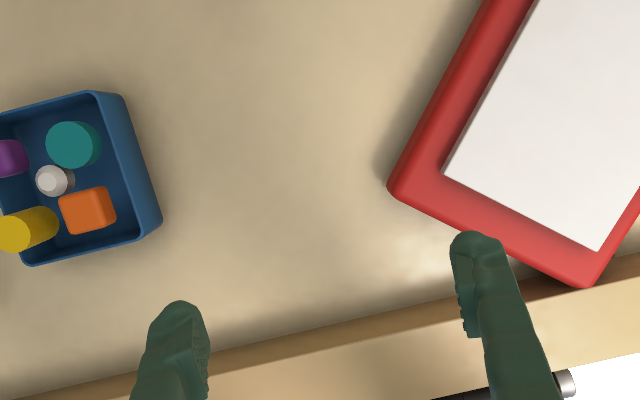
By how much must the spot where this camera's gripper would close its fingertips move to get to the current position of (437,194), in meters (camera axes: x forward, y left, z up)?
(0.225, -0.105, 0.042)

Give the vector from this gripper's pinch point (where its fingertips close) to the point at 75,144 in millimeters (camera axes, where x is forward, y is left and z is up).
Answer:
(196, 210, 84)

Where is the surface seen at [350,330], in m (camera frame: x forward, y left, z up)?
(0.447, -0.032, -0.135)

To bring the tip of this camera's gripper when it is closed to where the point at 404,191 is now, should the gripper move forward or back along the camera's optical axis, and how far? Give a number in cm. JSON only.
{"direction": "forward", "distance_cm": 22.5}

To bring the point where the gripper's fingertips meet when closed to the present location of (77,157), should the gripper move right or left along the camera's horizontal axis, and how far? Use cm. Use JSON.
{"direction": "left", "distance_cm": 20.9}

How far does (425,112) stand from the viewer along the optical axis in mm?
411

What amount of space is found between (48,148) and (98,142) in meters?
0.04

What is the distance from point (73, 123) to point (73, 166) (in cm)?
3.6

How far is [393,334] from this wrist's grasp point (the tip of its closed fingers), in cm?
27.6

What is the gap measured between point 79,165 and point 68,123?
3.6 centimetres

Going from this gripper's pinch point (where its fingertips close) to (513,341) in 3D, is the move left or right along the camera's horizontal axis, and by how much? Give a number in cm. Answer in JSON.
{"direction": "right", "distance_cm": 4.0}

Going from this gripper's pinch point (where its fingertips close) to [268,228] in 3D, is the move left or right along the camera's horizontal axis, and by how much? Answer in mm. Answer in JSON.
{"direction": "left", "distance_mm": 57}

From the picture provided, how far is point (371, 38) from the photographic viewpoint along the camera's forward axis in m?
0.42

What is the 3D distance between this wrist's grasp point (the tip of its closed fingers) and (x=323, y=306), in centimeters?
30.9

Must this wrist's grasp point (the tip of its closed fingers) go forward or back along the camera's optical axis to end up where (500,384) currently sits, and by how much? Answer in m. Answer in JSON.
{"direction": "back", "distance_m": 0.084}

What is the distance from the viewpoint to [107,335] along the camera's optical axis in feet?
1.56

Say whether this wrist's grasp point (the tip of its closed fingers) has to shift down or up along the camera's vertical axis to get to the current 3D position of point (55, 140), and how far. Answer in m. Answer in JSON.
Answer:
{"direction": "up", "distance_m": 0.087}

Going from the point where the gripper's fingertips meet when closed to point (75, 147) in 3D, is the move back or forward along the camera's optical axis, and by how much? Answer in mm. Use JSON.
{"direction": "forward", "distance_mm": 197}

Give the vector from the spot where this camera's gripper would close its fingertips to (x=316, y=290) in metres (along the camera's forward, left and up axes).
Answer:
(0.295, 0.007, -0.060)

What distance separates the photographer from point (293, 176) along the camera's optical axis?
1.450 feet
